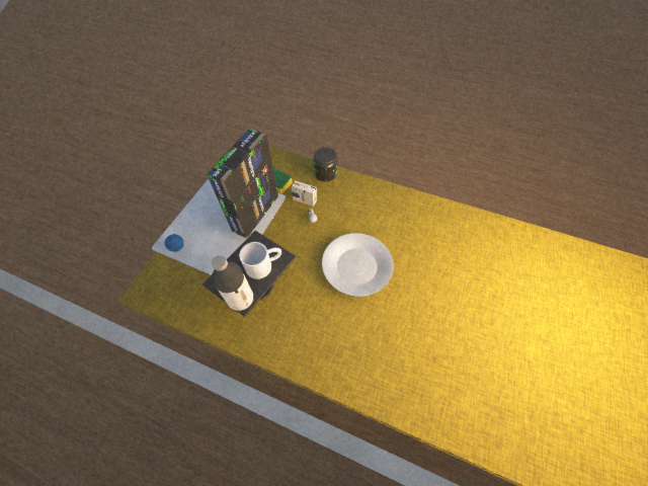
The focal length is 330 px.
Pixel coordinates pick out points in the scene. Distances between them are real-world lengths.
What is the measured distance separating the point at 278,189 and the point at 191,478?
3.863 ft

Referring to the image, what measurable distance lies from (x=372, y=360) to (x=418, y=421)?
0.18 m

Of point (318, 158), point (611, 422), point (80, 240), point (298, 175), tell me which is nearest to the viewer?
point (611, 422)

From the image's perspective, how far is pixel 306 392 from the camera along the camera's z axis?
1445mm

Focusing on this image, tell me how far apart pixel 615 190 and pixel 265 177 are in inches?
88.17

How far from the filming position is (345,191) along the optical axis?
1186mm

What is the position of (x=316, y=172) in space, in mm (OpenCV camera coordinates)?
(-27, -255, 1184)

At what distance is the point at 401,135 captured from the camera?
2.31 m

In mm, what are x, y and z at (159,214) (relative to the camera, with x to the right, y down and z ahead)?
(-987, -173, 1960)

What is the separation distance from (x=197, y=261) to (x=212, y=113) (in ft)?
5.88

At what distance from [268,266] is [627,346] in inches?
39.55

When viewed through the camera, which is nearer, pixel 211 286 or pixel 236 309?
pixel 236 309

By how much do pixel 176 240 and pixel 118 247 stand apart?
3.523ft

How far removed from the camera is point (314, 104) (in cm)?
249.4

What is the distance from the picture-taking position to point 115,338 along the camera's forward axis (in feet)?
1.27

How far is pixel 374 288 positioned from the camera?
0.97 meters

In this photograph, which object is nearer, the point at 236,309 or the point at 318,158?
the point at 236,309

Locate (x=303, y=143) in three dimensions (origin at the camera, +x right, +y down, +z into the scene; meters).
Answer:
(-0.144, -0.694, 2.274)

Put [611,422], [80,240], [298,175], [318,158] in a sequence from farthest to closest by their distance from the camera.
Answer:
[80,240] → [298,175] → [318,158] → [611,422]

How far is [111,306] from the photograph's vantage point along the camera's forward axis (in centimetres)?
165.8

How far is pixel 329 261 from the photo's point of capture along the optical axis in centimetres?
102.1

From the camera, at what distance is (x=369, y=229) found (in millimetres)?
1101

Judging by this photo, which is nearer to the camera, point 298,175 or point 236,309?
point 236,309
